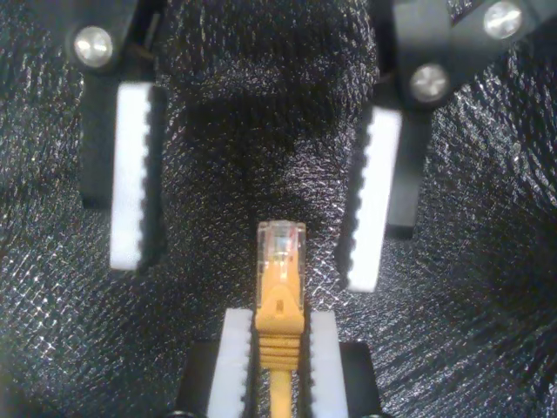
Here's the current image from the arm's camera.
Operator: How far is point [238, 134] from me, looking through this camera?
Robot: 448 mm
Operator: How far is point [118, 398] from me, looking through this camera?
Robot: 439 mm
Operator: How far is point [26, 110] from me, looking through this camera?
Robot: 448 mm
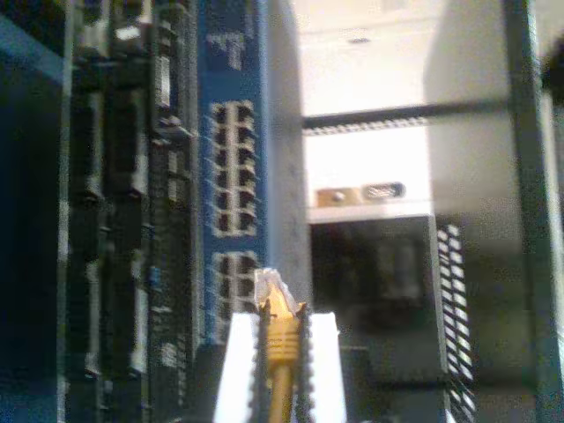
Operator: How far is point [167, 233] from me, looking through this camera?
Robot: 331 mm
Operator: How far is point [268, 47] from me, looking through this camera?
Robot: 359 mm
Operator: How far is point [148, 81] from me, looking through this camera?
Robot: 343 mm
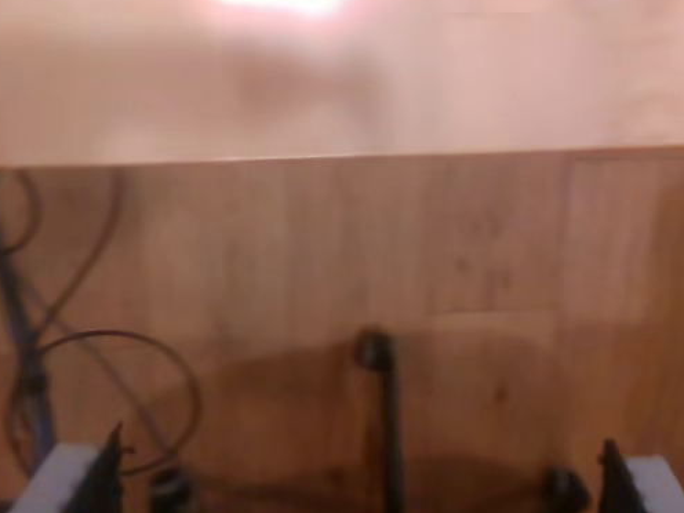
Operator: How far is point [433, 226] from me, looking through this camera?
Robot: 575 mm
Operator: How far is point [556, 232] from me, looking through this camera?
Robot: 583 mm
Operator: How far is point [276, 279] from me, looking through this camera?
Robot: 571 mm
